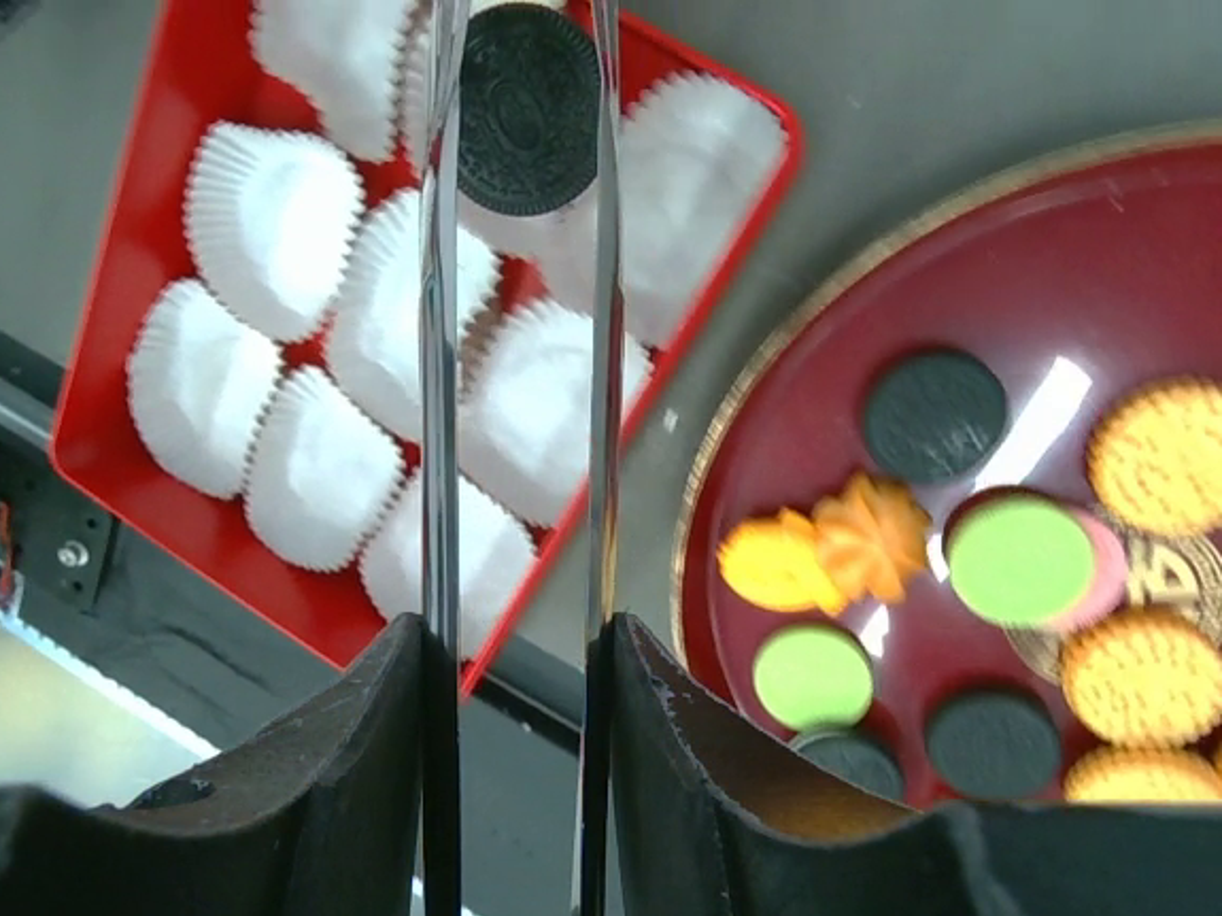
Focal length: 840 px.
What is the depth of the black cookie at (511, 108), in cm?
18.5
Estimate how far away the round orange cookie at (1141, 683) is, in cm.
30.2
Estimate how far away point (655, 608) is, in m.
0.347
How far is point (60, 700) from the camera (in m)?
0.473
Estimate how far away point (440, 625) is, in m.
0.131
